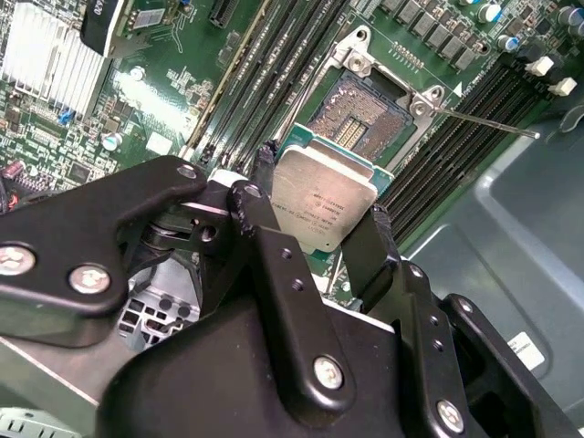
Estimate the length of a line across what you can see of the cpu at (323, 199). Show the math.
Real span ≈ 4.2 cm
Edge pixels: (273, 172), (360, 219)
Span in pixels = √((360 − 273)² + (219 − 172)²) = 99 px
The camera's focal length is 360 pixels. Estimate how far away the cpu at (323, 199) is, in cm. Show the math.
Distance from the camera = focal length × real span / span in pixels = 360 × 4.2 / 99 = 15.3 cm
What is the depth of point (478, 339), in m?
0.10
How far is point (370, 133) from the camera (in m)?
0.22
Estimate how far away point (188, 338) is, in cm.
6.4
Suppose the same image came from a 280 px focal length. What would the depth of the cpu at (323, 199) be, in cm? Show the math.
Distance from the camera = focal length × real span / span in pixels = 280 × 4.2 / 99 = 11.9 cm
